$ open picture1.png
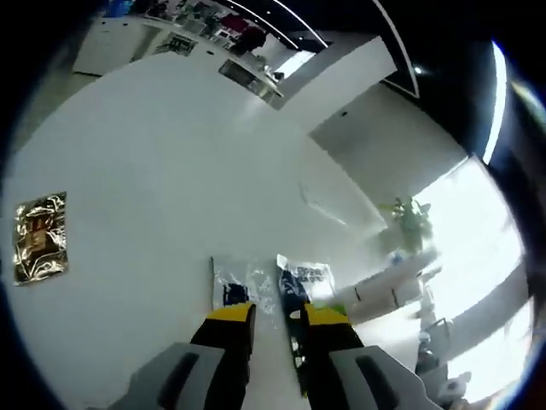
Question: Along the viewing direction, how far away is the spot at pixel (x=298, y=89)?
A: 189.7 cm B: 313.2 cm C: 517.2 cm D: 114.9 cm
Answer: A

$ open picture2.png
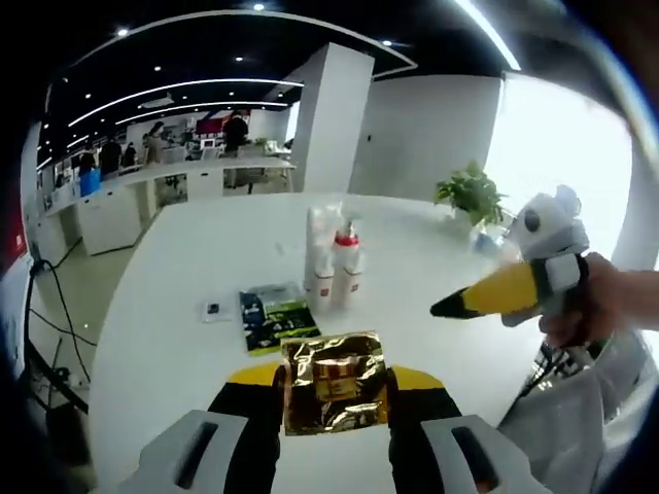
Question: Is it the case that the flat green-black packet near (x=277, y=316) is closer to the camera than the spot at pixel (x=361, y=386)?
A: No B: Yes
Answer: A

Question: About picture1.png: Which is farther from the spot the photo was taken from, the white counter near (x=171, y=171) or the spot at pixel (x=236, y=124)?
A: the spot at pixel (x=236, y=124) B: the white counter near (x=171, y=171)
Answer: A

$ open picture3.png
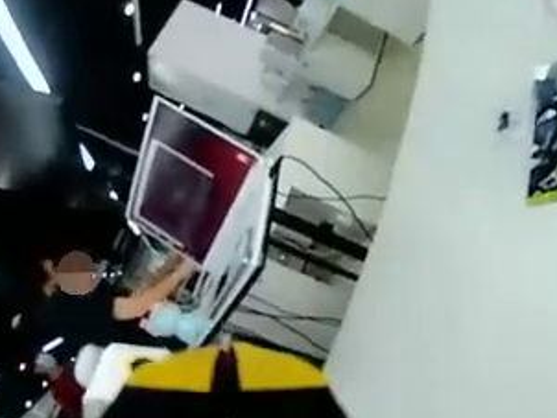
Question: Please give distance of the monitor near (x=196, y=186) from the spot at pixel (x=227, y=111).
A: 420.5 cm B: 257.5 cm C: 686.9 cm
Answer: A

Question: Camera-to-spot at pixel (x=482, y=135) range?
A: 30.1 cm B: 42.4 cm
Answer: B

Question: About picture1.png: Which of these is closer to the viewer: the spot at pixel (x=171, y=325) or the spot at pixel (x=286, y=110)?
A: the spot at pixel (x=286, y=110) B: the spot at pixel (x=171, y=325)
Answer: B

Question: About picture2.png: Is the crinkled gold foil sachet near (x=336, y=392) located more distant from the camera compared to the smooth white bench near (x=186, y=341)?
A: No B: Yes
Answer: A

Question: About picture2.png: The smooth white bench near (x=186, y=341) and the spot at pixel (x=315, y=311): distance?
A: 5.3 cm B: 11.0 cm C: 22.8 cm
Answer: C

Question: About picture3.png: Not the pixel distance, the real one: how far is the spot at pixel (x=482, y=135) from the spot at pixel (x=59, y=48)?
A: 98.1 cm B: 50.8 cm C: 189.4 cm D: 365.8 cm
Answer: D

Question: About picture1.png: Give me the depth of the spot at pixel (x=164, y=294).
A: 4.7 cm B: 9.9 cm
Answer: B

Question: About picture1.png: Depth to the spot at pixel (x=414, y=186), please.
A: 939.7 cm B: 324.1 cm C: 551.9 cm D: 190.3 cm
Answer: D

